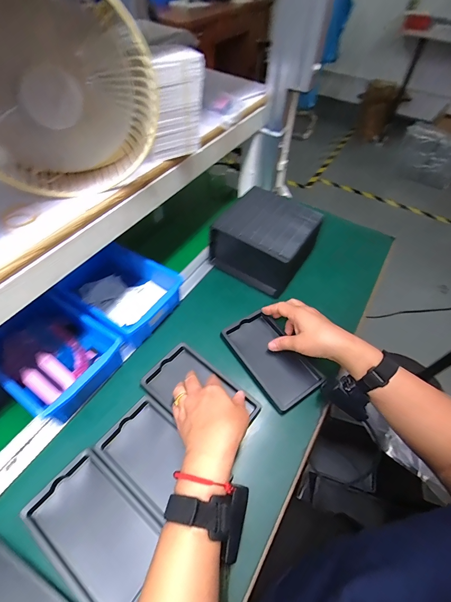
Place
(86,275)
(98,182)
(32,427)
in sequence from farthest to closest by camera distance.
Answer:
1. (86,275)
2. (32,427)
3. (98,182)

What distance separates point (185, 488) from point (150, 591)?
7.9 cm

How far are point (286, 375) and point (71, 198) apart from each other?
38.1 cm

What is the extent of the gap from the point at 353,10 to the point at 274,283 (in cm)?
241.9

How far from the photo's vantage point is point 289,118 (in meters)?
0.611

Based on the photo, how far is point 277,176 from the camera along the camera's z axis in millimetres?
727

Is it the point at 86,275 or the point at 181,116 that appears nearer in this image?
the point at 181,116

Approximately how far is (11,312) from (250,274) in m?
0.383

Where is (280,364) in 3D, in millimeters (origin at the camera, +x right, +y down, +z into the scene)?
(89, 102, 491)

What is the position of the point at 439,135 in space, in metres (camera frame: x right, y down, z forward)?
(1.355, -1.044, 1.934)

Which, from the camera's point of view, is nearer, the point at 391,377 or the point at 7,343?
the point at 391,377

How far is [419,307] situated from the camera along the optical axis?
2.022m

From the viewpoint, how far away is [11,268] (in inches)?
11.55

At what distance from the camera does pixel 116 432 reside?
15.73 inches

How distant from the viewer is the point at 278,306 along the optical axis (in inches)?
19.65

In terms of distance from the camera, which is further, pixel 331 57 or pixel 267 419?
pixel 331 57

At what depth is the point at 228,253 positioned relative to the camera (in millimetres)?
580

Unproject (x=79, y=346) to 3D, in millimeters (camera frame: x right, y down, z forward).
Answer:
(-223, 69, 467)

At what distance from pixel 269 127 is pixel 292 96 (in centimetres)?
6.5

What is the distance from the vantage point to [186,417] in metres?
0.371

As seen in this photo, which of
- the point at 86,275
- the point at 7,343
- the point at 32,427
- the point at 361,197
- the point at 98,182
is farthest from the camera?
the point at 361,197

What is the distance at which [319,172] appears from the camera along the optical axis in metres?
2.323

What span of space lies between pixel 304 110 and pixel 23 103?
2.575m
